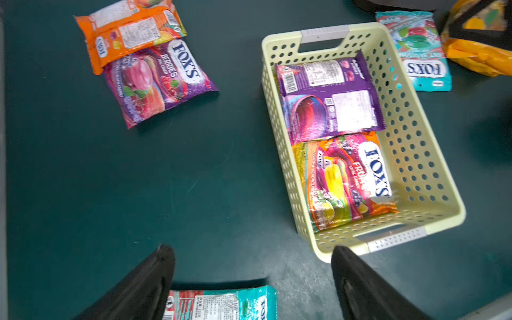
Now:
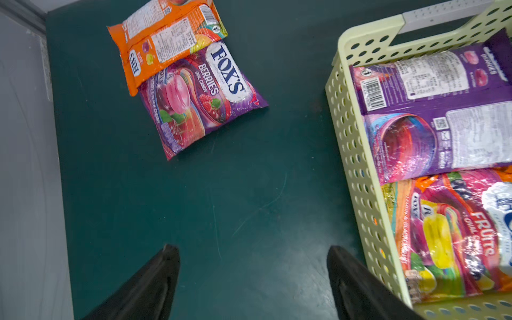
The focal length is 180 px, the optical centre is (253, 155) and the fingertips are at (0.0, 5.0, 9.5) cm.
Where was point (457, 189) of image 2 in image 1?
[344, 147]
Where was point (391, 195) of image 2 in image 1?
[304, 151]
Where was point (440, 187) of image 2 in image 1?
[334, 147]
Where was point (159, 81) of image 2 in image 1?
[124, 63]
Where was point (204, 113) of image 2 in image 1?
[164, 91]
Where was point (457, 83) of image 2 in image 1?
[337, 78]
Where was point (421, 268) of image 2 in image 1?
[324, 201]
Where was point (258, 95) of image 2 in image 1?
[210, 82]
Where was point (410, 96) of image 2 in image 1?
[311, 84]
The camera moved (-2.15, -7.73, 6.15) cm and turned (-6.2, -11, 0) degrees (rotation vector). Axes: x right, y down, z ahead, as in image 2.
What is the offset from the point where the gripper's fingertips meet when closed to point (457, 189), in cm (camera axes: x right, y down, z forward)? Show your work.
In image 1: (344, 147)
Lens distortion: small
Corrected for the turn = (344, 147) rotated by (6.2, 11, 0) degrees = (394, 125)
Disparity in y = 125 - 189 = -64 px
Pixels from centre = 125 - 155 = -30 px
Depth = (focal length * move down - pixels from centre * move ahead) / disparity = (180 * (-7.73) - (-30) * 6.15) / (-64) = (-1391.4 - (-184.5)) / (-64) = -1206.9 / (-64) = 18.9 cm
Right of the camera: about 21.6 cm
Down from the camera: about 3.4 cm
From the fingertips = (right, down, depth) - fingertips = (21.6, 3.4, 18.9) - (0.0, 5.0, 9.5) = (21.6, -1.6, 9.4) cm
Between the fingers? no
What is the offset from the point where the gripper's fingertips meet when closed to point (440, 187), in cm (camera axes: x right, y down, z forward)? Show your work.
In image 1: (334, 147)
Lens distortion: small
Corrected for the turn = (334, 147) rotated by (6.2, 11, 0) degrees = (381, 125)
Disparity in y = 125 - 187 = -62 px
Pixels from centre = 125 - 155 = -30 px
Depth = (focal length * move down - pixels from centre * move ahead) / disparity = (180 * (-7.73) - (-30) * 6.15) / (-62) = (-1391.4 - (-184.5)) / (-62) = -1206.9 / (-62) = 19.5 cm
Right of the camera: about 20.4 cm
Down from the camera: about 3.4 cm
From the fingertips = (right, down, depth) - fingertips = (20.4, 3.4, 19.5) - (0.0, 5.0, 9.5) = (20.4, -1.6, 10.0) cm
Between the fingers? no
